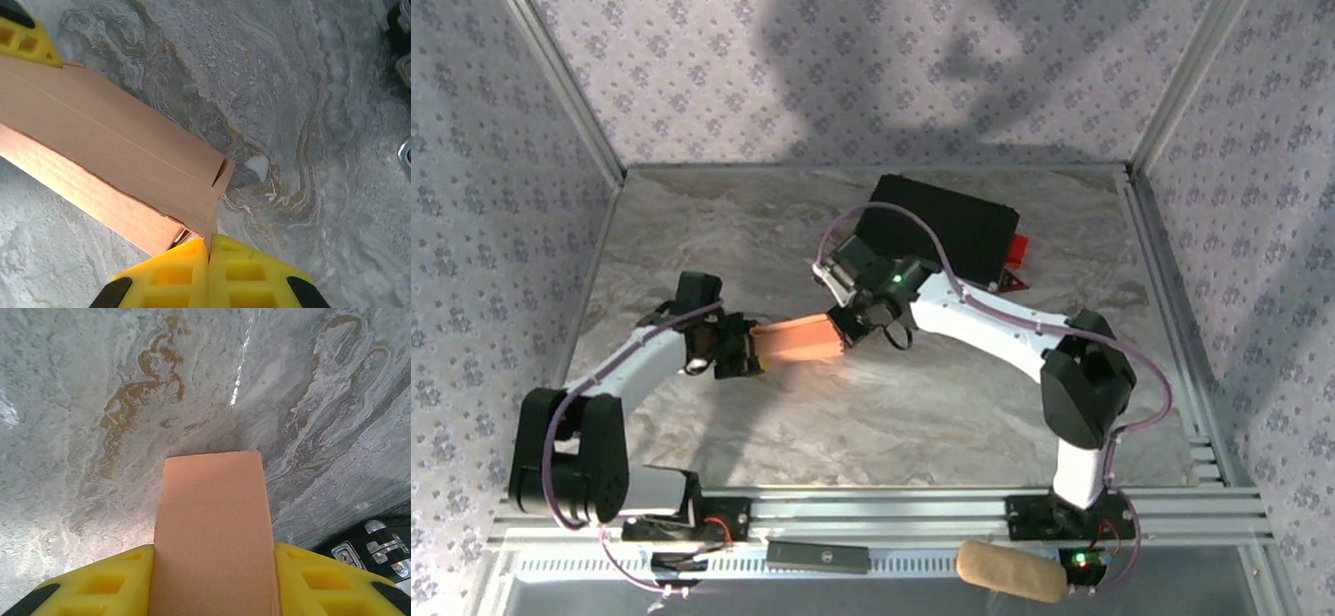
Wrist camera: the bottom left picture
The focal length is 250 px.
distance from fingertips to the box at pixel <212, 532> in centimeters? Use a full sentence. -> The distance from the fingertips to the box at pixel <212, 532> is 1.3 cm.
